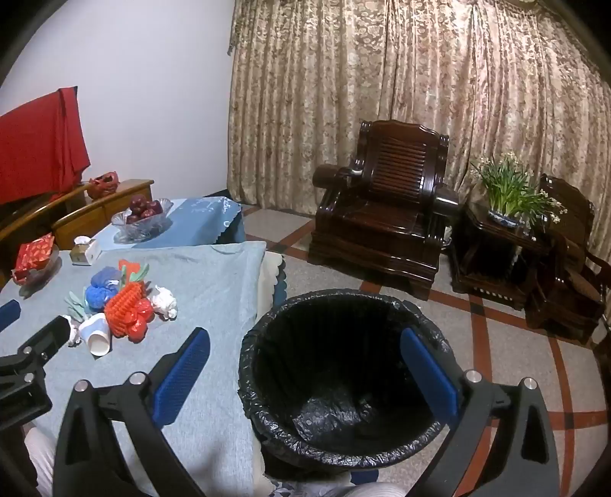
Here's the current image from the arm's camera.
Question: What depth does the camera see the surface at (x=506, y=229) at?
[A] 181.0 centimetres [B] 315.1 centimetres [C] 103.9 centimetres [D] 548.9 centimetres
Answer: [C]

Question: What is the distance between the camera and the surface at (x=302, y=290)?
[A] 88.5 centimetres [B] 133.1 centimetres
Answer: [B]

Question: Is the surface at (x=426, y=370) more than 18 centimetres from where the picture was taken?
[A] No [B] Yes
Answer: [A]

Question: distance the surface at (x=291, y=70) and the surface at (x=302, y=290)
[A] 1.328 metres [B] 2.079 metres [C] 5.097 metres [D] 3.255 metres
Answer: [B]

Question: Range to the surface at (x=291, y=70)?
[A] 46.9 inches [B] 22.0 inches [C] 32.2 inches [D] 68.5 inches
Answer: [D]

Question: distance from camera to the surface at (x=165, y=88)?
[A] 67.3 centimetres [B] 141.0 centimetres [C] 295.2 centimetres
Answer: [B]

